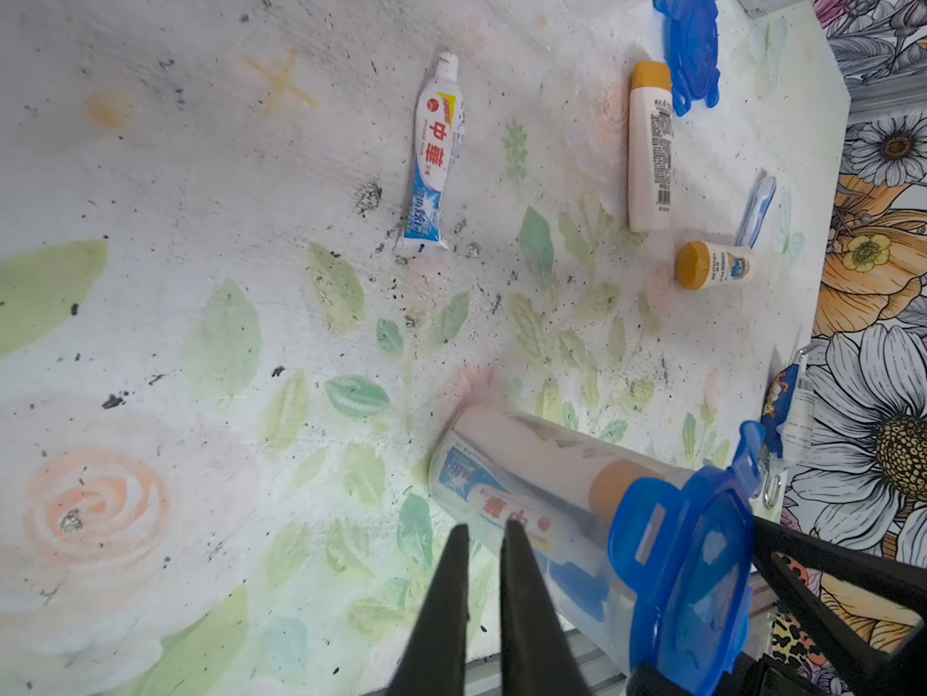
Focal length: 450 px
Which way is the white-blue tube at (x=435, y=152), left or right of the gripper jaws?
left
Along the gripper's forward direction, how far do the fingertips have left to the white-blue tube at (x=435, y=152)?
~17.5 centimetres
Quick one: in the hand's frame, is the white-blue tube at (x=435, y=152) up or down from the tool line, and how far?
up by 4.6 centimetres
